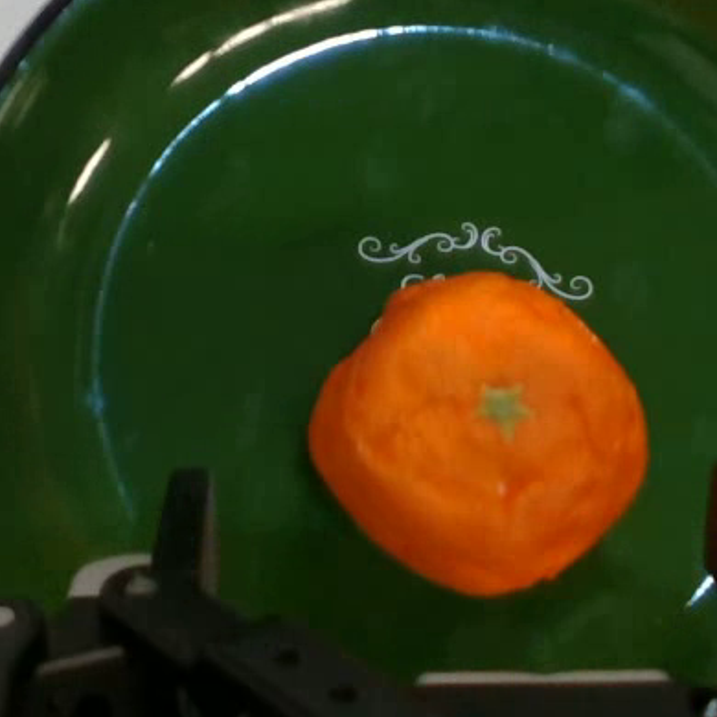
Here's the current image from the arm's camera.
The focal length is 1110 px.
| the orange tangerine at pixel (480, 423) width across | 6 centimeters |
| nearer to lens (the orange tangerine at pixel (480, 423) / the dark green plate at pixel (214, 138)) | the orange tangerine |
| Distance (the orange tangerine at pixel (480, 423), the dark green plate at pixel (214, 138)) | 10 centimeters |
